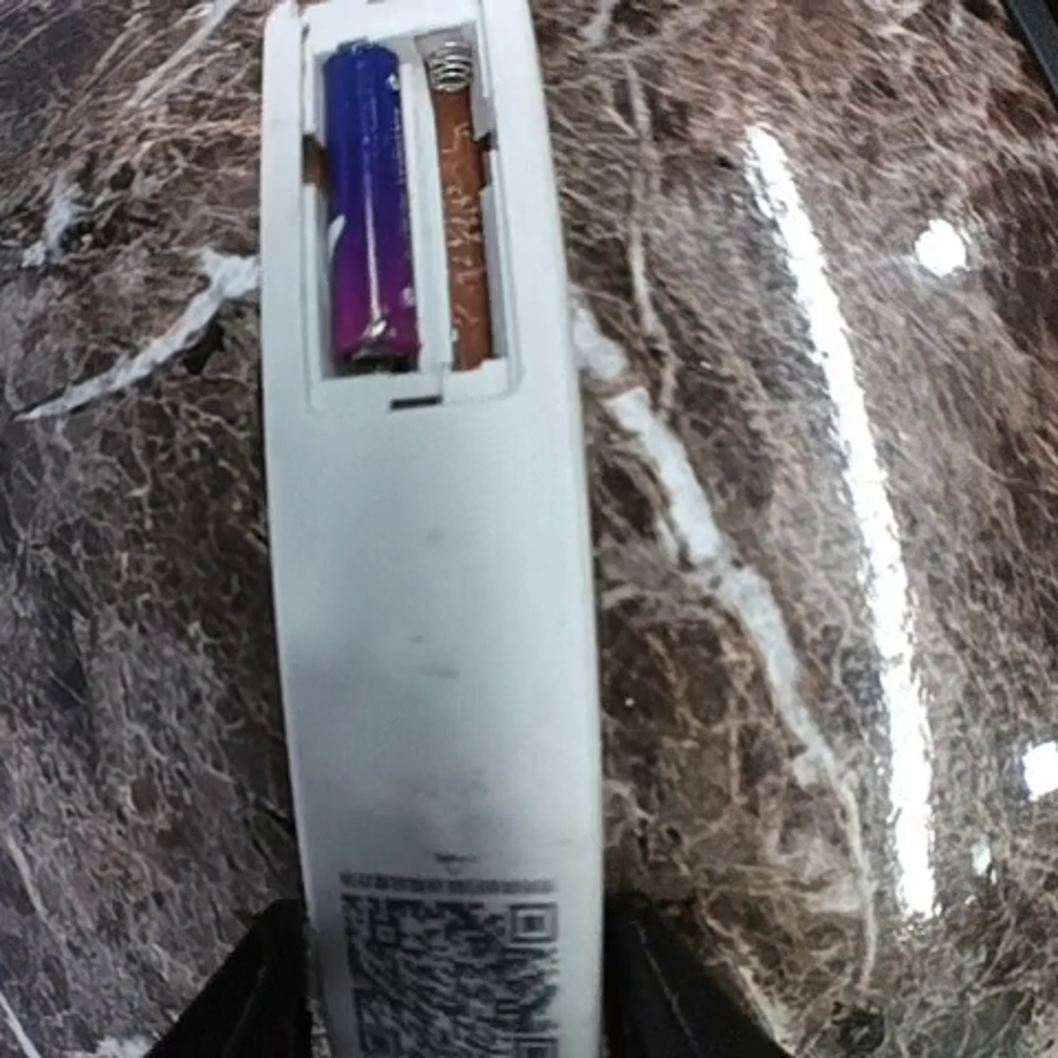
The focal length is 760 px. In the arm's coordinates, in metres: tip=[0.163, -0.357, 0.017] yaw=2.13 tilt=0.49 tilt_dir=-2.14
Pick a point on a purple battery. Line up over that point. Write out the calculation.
Purple battery: at (369, 221)
Spot straight below the gripper: (460, 932)
Offset right in the image: about -0.006 m
Offset up in the image: about 0.090 m
Image right, in the arm's axes = (cos(yaw), sin(yaw)) = (cos(2.13), sin(2.13)) = (-0.531, 0.848)
Image up, in the arm's axes = (-sin(yaw), cos(yaw)) = (-0.848, -0.531)
Move = offset right * image right + offset up * image up = -0.006 * (-0.531, 0.848) + 0.090 * (-0.848, -0.531) = (-0.073, -0.053) m
New position = tip + move = (0.163, -0.357) + (-0.073, -0.053) = (0.090, -0.410) m
Distance to move = sqrt((-0.073)^2 + (-0.053)^2) = 0.090 m
Already lined up (within 0.02 m)? 0.090 >= 0.02, so no
